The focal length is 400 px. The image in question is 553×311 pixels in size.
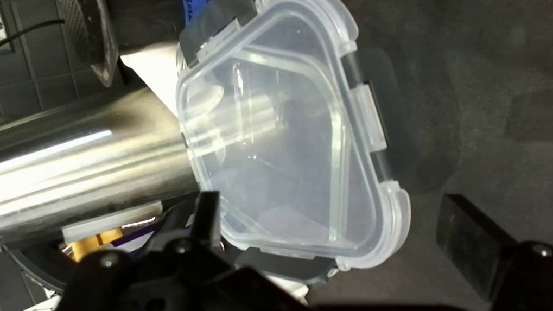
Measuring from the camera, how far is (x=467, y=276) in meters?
0.14

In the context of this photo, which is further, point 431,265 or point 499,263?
point 431,265

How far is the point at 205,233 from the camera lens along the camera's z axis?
122 millimetres

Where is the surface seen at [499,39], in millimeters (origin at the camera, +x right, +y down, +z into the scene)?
(106, -55, 196)

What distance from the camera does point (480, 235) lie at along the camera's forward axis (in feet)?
0.44

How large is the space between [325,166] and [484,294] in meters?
0.11

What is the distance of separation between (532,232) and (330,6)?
0.503 feet

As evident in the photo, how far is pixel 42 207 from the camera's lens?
0.38 m

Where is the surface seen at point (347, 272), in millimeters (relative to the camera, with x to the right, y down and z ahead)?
(59, 98, 333)

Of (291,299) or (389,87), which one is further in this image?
(389,87)

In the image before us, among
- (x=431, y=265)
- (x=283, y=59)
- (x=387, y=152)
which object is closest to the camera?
(x=387, y=152)

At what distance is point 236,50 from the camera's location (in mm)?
253

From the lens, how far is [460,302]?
0.836 feet

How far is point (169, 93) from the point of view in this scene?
39.3 centimetres

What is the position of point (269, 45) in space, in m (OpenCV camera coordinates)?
(-0.004, -0.063, 0.231)

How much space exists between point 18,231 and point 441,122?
376 millimetres

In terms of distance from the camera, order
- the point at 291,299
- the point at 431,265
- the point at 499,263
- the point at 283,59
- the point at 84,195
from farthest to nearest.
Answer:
1. the point at 84,195
2. the point at 431,265
3. the point at 283,59
4. the point at 499,263
5. the point at 291,299

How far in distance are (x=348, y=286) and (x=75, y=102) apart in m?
0.33

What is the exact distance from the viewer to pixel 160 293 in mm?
108

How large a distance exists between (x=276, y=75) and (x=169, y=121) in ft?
0.77

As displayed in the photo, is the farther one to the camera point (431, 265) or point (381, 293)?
point (381, 293)

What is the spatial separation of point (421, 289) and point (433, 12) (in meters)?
0.18

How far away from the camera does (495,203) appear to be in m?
0.22
